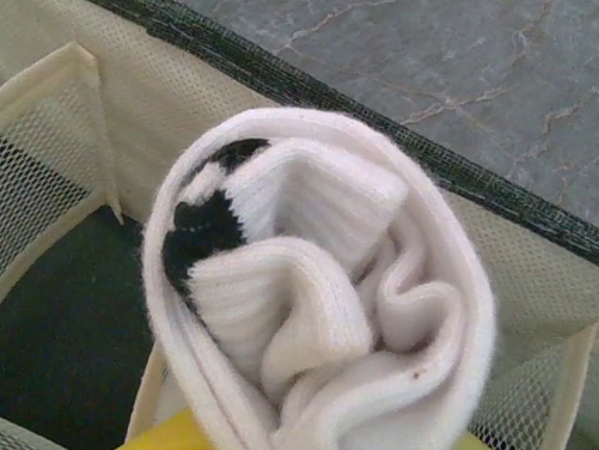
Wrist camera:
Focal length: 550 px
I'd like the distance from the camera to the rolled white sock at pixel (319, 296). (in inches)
Approximately 2.4in.
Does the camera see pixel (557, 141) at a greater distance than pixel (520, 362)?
Yes.
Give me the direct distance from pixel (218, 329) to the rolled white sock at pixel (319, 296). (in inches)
Approximately 0.5in.
